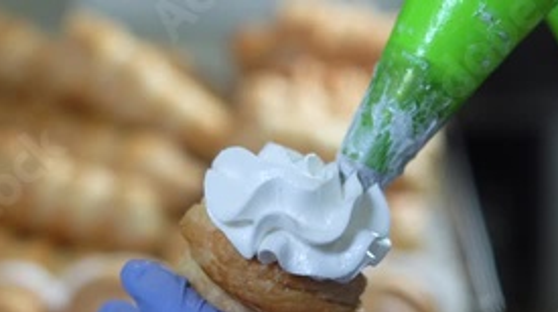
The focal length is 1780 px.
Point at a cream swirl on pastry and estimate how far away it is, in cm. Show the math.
Location: (297, 213)
Edge pixels: (205, 179), (388, 248)
Size in the image = sqrt((388 - 205)^2 + (248 - 179)^2) = 196 px
Actual size ≈ 5.4 cm
Depth = focal length * actual size / size in the image = 1780 * 5.4 / 196 = 49.0 cm
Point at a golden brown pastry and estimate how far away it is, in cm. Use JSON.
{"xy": [264, 306], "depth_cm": 49.9}
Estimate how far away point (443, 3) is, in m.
0.475
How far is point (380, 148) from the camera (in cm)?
48.6
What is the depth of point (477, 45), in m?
0.474
